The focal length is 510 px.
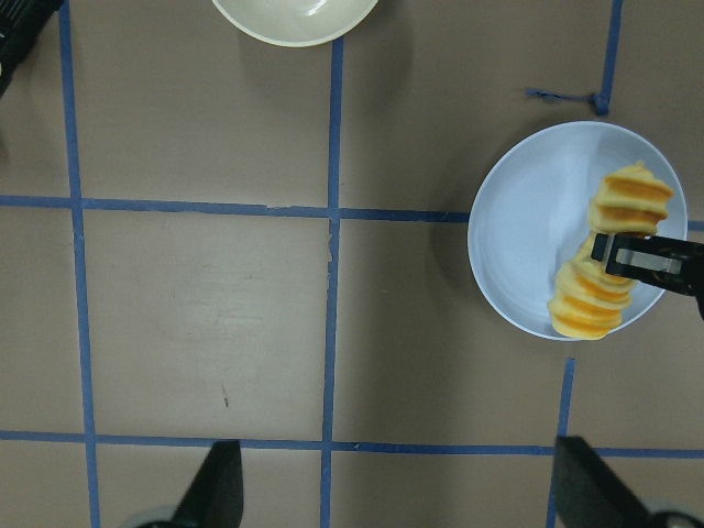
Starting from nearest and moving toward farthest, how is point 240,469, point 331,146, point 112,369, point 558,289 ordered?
point 240,469 → point 558,289 → point 331,146 → point 112,369

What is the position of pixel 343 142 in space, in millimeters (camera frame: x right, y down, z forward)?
(-10, -113, 465)

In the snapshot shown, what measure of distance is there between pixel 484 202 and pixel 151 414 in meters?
0.385

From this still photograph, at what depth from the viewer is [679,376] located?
513mm

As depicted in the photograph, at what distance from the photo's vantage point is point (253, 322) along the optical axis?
496mm

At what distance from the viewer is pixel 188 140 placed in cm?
46.3

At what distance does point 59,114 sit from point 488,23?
1.281 feet

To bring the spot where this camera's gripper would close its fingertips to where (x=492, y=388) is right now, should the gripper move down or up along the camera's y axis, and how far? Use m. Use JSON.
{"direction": "down", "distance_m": 0.066}

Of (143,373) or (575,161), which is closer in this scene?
(575,161)

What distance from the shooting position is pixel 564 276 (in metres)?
0.424

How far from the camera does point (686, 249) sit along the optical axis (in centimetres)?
33.0

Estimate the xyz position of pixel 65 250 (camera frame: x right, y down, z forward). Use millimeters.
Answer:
(-272, -15, 480)

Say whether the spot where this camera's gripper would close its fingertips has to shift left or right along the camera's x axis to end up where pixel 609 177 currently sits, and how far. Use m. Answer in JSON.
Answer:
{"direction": "right", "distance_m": 0.190}

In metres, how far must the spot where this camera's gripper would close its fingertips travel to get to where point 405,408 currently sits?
0.367

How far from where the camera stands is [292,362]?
50.4 centimetres

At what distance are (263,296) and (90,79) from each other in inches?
9.71

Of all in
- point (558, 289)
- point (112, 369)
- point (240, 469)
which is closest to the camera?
point (240, 469)

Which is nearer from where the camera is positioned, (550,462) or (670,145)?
(670,145)

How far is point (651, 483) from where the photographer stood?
0.535m

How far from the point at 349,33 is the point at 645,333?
0.403 metres

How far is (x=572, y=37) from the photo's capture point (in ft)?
1.481

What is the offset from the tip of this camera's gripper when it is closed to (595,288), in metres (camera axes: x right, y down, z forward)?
(0.177, -0.040, 0.240)

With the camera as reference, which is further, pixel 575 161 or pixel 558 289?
pixel 575 161

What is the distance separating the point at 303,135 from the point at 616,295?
0.296 metres

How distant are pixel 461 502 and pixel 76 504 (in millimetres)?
402

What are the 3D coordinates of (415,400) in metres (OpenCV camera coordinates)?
(0.061, 0.136, 0.514)

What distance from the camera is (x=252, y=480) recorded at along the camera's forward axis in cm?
52.7
